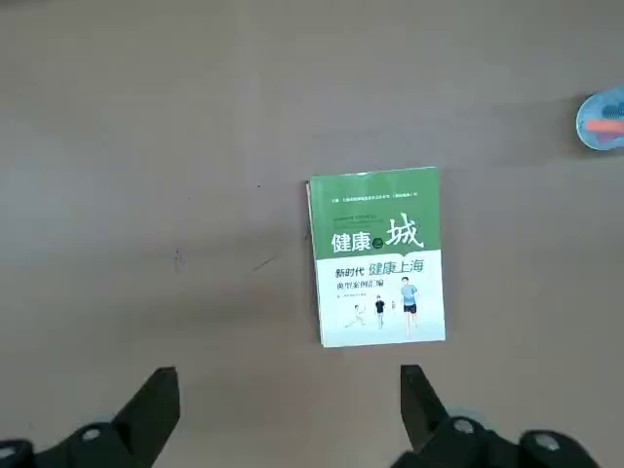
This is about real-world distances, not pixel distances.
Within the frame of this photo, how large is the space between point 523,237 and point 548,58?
0.26 metres

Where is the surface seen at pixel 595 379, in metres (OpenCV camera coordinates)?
(0.436, 0.223, 0.579)

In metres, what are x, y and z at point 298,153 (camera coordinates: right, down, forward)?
(-0.021, -0.119, 0.546)

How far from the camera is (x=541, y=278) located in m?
0.56

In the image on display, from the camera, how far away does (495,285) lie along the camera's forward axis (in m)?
0.56

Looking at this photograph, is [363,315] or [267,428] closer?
[363,315]

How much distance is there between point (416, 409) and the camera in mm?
112

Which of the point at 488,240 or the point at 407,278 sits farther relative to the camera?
the point at 488,240

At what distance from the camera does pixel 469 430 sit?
9.2cm

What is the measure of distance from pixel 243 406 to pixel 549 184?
1.866ft

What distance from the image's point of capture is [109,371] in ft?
1.89

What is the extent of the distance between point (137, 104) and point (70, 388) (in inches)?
17.47

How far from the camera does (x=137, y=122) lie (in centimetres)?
54.1

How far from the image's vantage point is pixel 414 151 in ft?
1.79

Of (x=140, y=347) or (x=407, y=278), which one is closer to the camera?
(x=407, y=278)

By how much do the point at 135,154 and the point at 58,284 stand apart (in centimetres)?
22.8

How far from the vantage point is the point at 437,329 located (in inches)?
20.86

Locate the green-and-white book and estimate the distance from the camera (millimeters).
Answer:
(377, 258), 519 millimeters
